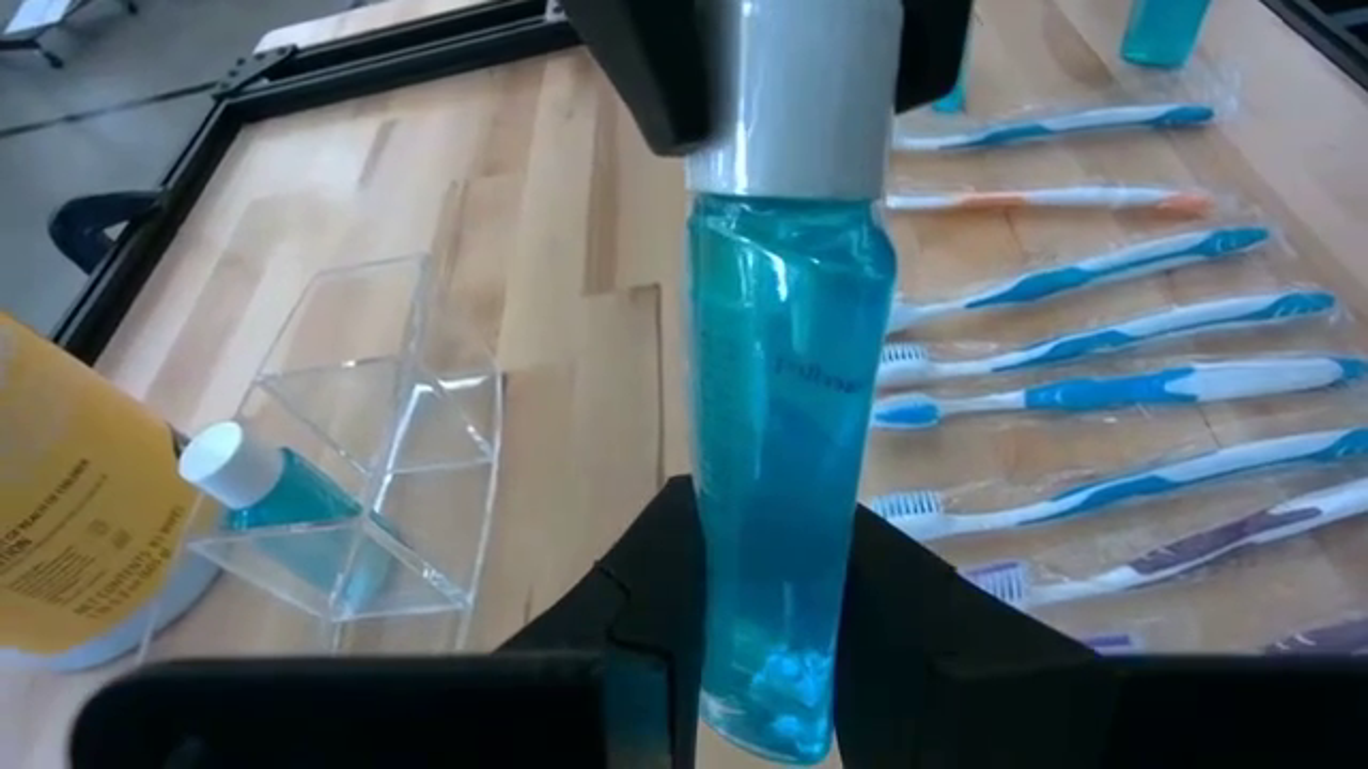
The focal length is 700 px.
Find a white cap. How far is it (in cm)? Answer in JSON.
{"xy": [804, 54], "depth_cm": 6.6}
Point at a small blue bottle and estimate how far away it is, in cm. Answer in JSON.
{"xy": [791, 246], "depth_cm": 7.0}
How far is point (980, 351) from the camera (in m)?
0.298
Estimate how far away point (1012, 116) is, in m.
0.380
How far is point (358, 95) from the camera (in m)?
0.578
